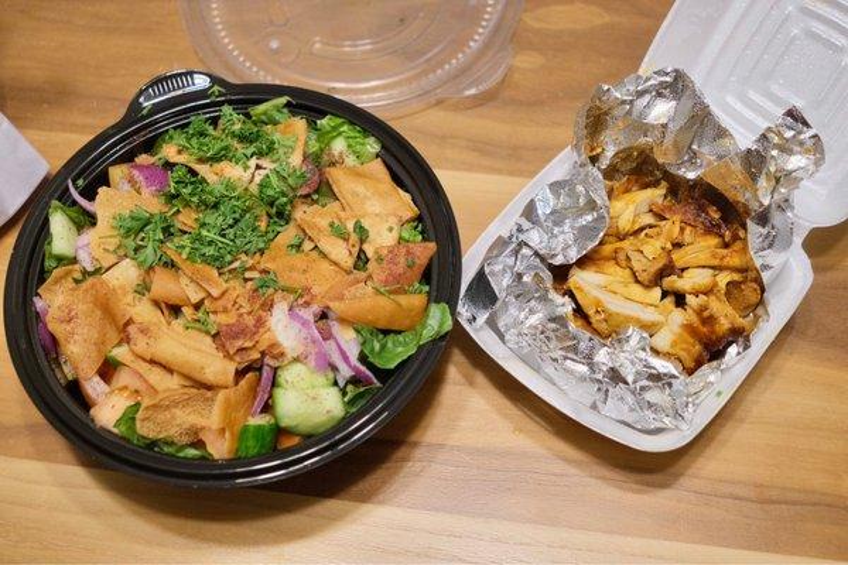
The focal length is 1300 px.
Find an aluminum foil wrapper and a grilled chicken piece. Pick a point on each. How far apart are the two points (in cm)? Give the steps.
Aluminum foil wrapper: at (581, 222), depth ≈ 74.3 cm
Grilled chicken piece: at (612, 308), depth ≈ 72.8 cm
Difference in the image plane ≈ 5.1 cm
Depth difference = 74.3 - 72.8 = 1.5 cm
Total distance = sqrt(difference in the image plane^2 + depth difference^2) = sqrt(5.1^2 + 1.5^2) = 5.3 cm
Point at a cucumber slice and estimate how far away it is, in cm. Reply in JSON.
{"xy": [308, 408], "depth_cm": 68.7}
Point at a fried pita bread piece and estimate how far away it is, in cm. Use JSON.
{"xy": [181, 353], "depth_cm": 69.2}
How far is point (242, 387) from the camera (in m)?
0.690
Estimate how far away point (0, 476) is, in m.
0.749
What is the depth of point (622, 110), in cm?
76.1
